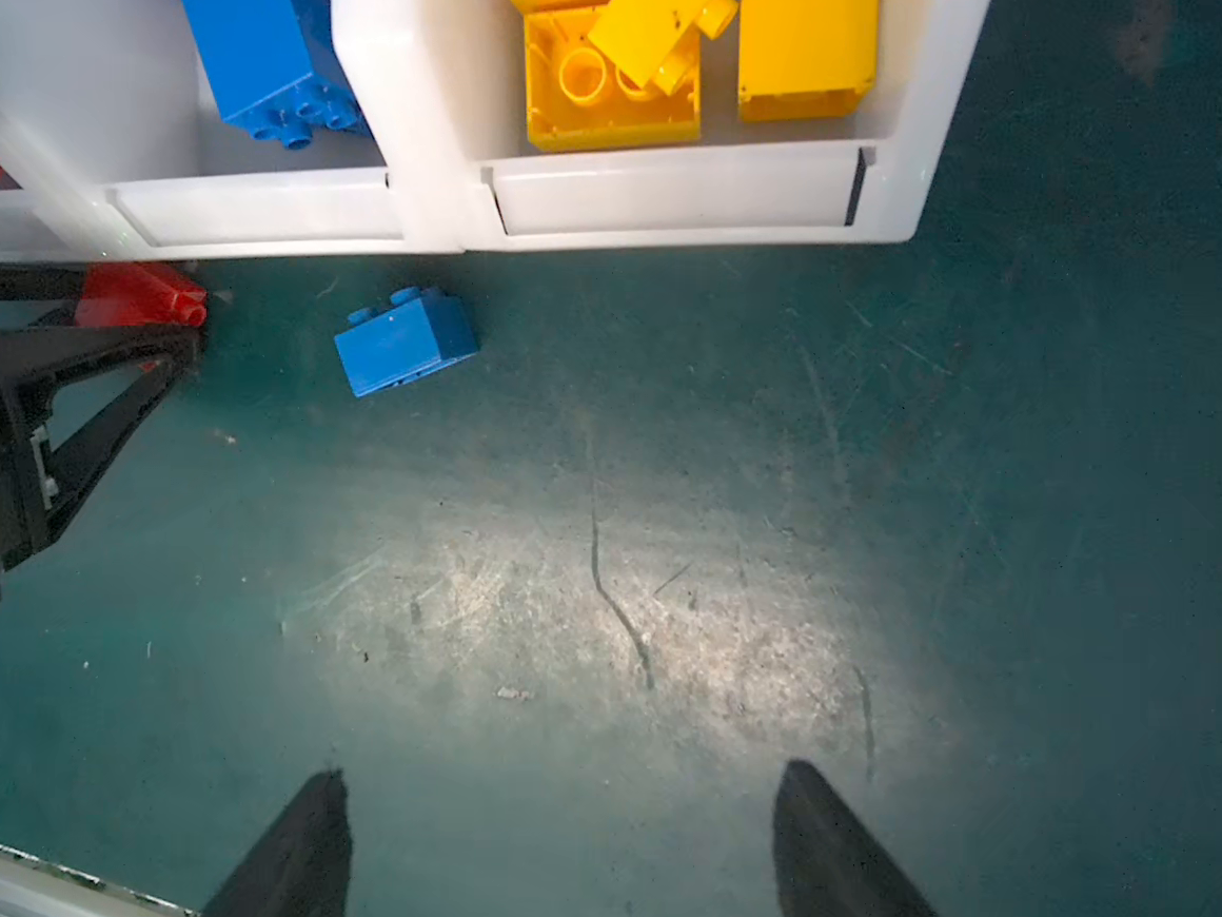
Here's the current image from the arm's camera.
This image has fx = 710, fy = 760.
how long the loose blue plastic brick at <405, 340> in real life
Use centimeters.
4.3 cm
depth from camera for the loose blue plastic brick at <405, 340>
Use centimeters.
21.5 cm
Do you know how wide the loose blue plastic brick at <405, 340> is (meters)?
0.023 m
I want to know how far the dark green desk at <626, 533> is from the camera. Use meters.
0.237 m
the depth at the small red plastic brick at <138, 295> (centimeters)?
25.2 cm
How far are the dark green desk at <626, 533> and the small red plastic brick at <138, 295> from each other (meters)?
0.189 m
